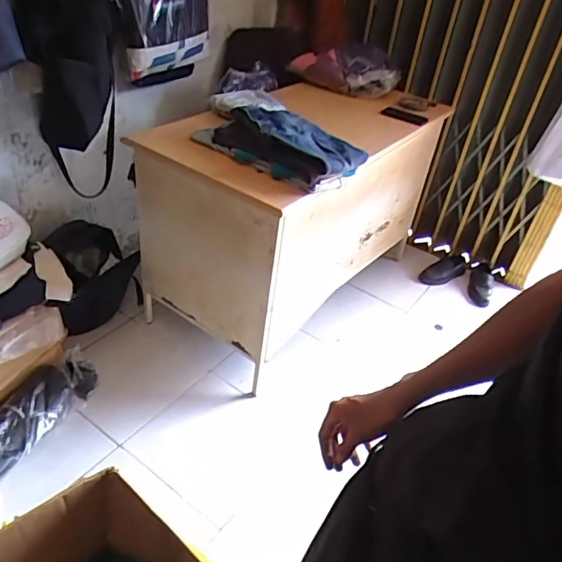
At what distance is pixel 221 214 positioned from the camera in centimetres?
140.0

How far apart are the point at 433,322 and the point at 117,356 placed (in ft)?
4.18

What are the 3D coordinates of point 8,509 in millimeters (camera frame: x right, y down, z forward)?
(-630, 529, 1167)

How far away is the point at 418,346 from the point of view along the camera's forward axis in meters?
2.10

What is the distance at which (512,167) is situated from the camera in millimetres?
2109

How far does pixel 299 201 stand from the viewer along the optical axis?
128.7 cm

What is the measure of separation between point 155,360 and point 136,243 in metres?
0.54

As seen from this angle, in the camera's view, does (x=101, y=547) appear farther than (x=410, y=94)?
No

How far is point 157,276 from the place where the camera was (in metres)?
1.63

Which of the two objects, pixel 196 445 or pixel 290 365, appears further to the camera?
pixel 290 365

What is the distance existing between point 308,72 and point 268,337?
43.75 inches

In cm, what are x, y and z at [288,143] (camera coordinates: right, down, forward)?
(2.0, -35.8, 133.0)

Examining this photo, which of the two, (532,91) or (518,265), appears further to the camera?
(518,265)

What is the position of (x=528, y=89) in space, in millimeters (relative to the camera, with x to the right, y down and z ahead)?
(923, -715, 1911)

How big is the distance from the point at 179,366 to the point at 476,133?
1513 mm

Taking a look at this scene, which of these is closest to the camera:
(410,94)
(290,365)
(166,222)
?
(166,222)

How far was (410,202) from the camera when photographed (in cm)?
214.1

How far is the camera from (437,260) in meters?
2.41

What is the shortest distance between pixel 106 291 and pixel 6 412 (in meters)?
0.47

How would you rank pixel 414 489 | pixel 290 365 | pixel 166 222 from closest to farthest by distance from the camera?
1. pixel 414 489
2. pixel 166 222
3. pixel 290 365

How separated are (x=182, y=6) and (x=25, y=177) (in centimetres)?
75.0

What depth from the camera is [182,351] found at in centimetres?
181.8

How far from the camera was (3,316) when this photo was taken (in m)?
1.35
